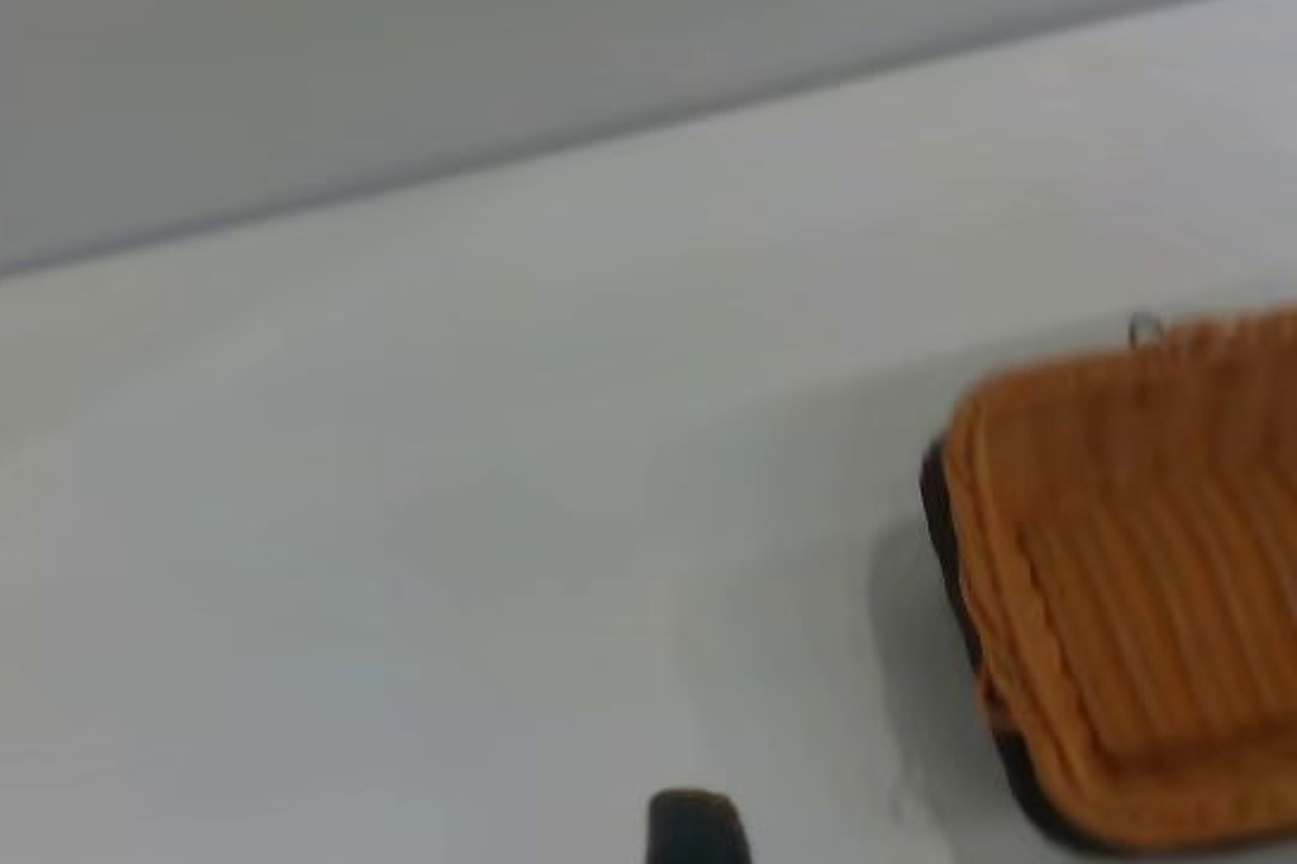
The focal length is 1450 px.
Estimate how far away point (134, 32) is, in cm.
68.2
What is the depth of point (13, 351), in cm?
81.3
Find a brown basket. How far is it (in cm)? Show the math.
Location: (1119, 481)
Opposite edges: (1119, 353), (1119, 848)
Apparent size = 848 - 353 = 495 px
Actual size ≈ 20.5 cm
Distance = focal length * actual size / apparent size = 1450 * 20.5 / 495 = 60.1 cm
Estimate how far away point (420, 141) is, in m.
0.78
